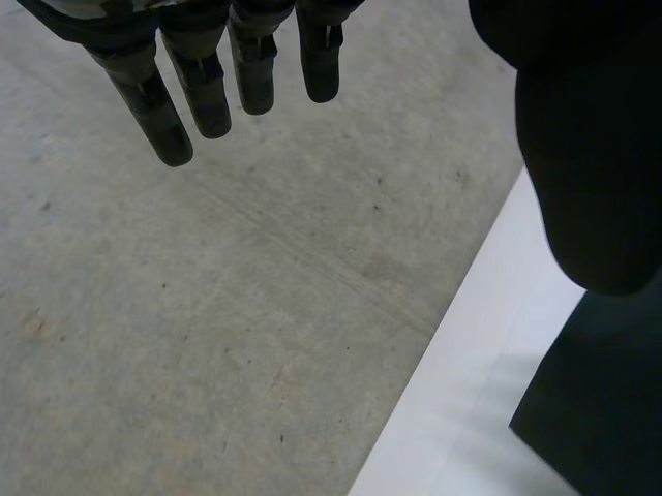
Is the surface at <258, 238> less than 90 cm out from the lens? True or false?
True.
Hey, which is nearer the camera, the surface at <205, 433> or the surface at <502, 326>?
Of the surface at <205, 433> and the surface at <502, 326>, the one in front from the camera's view is the surface at <502, 326>.
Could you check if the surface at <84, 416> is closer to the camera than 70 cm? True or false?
True.
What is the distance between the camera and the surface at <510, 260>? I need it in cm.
Along the camera's viewing axis, the surface at <510, 260> is 45 cm out.
